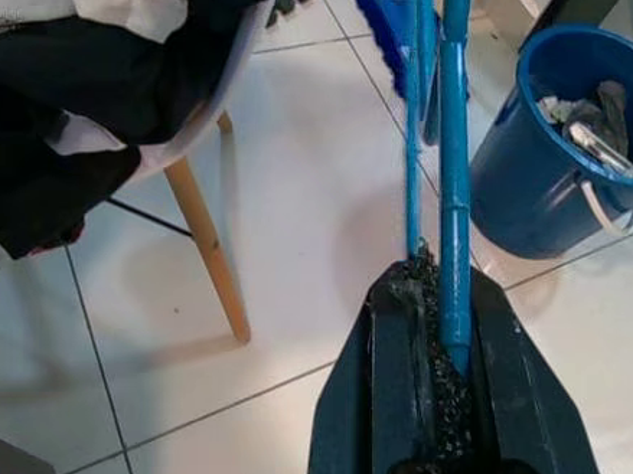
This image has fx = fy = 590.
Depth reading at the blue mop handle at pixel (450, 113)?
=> Depth: 3.3 in.
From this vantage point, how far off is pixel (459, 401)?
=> 2.9 in, roughly.
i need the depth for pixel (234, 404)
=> 32.0 in.
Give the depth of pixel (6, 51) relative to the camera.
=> Close to 11.7 in.
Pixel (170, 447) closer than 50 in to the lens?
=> yes
